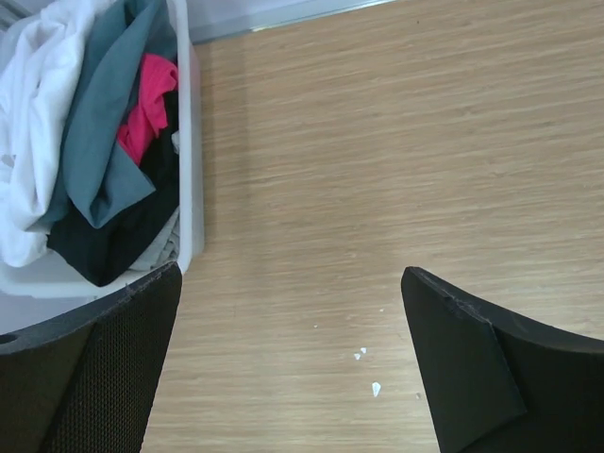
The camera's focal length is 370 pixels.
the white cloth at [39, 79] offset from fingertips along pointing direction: 0.282 m
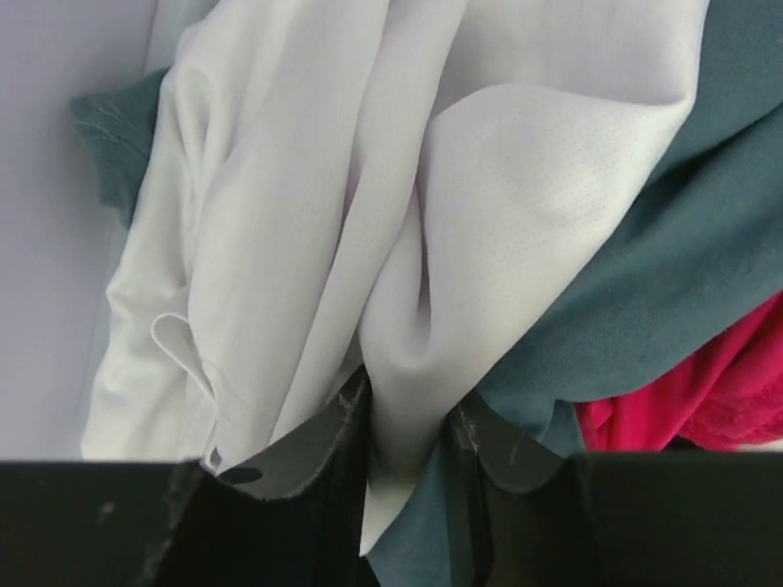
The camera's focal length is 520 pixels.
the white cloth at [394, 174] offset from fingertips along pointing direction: 0.025 m
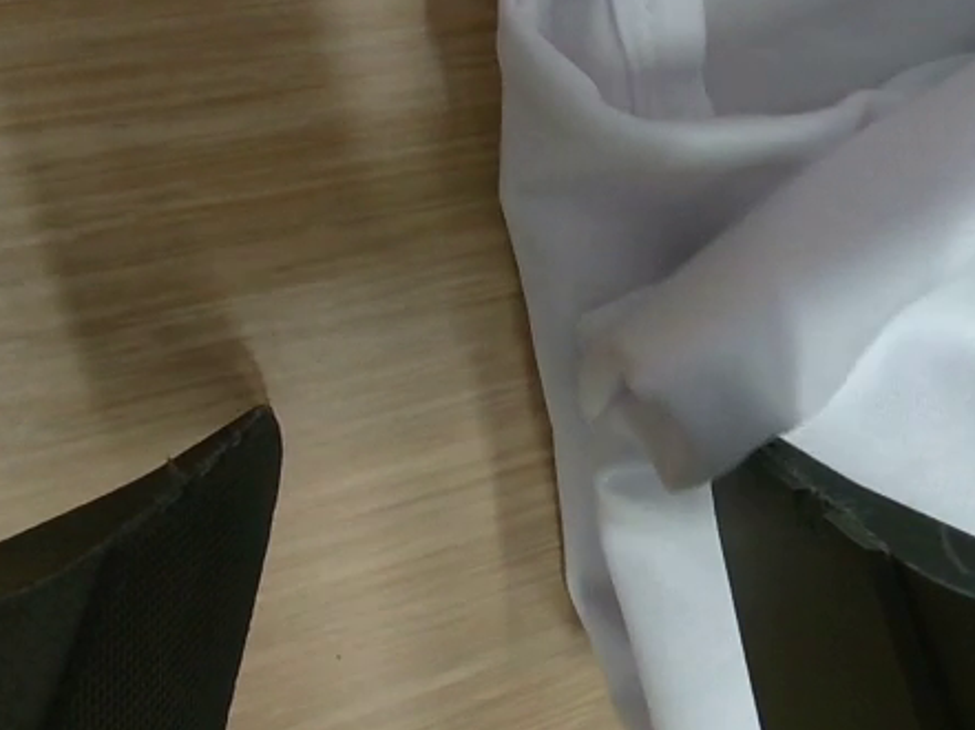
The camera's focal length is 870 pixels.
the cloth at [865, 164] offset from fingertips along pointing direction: 0.020 m
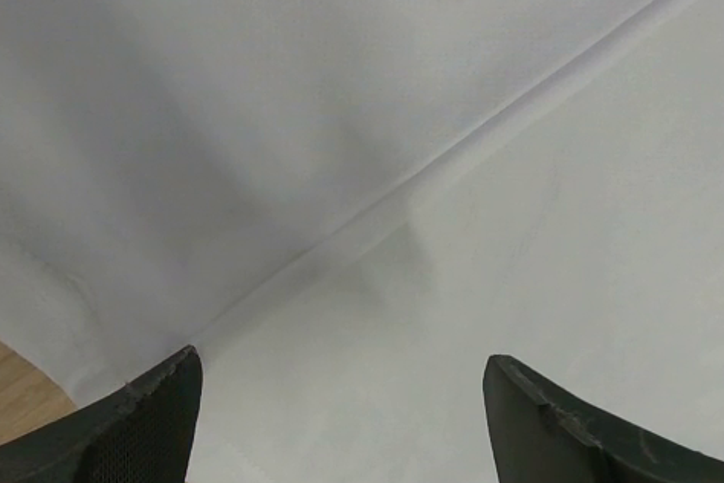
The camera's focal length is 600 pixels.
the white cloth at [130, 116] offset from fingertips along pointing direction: 0.041 m
